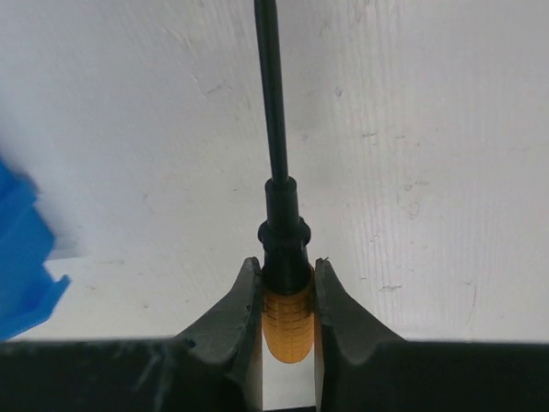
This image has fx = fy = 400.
screwdriver in view - yes
table position in the image - (503, 125)
camera range to pixel (45, 92) - 22.1 cm
